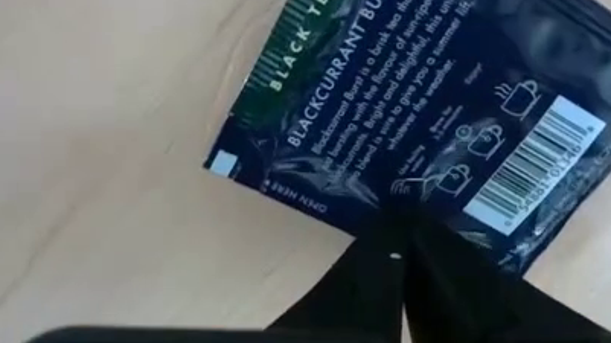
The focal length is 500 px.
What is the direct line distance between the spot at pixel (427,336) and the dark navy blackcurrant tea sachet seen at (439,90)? 4.1 centimeters
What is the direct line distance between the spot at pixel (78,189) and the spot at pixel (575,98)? 9.1 centimeters
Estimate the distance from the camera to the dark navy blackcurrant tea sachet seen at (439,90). 8.4 centimeters
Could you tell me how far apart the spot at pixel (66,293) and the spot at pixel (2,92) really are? 3.9 centimeters
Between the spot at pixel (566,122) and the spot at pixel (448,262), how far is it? 3.5 centimeters
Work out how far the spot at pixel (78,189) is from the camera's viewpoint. 9.2 centimeters
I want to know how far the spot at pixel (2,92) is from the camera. 8.8 centimeters
